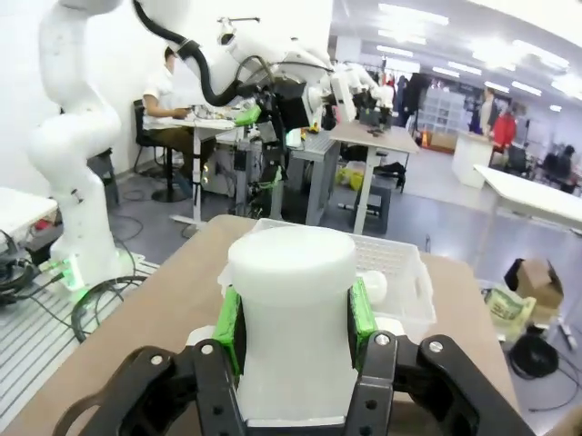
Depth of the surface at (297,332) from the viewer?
12.3 cm from the camera.
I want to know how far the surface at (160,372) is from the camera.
I'd say 9.1 cm.
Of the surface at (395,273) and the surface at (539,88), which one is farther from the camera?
Probably the surface at (539,88).
